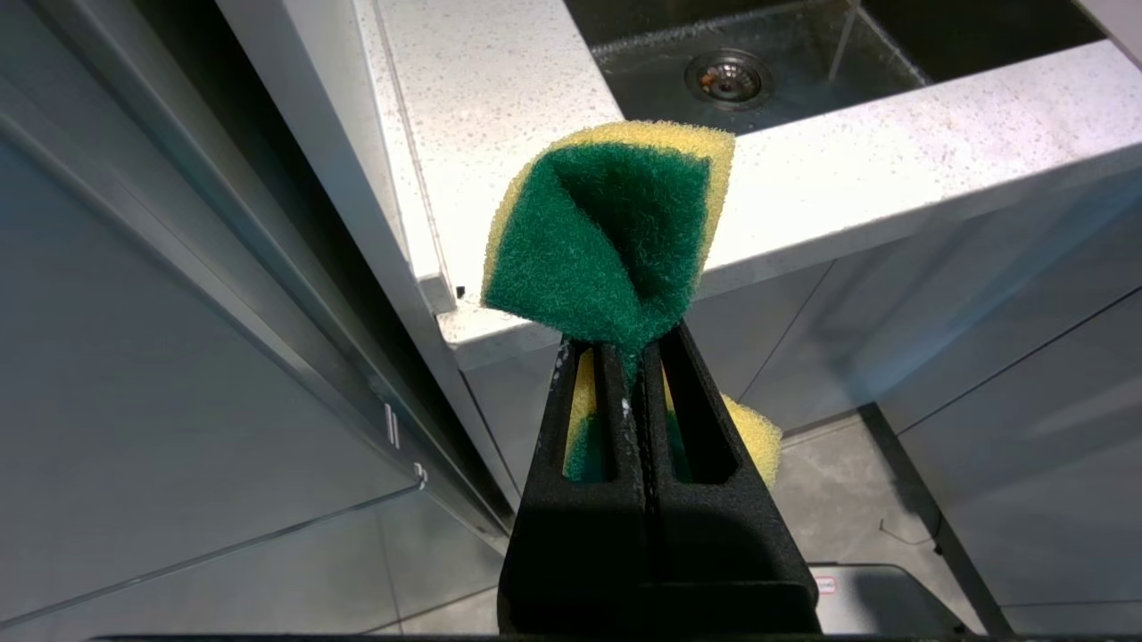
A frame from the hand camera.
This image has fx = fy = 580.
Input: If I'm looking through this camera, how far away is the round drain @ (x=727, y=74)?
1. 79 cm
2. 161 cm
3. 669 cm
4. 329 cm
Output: 1
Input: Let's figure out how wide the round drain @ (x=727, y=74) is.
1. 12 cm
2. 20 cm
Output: 1
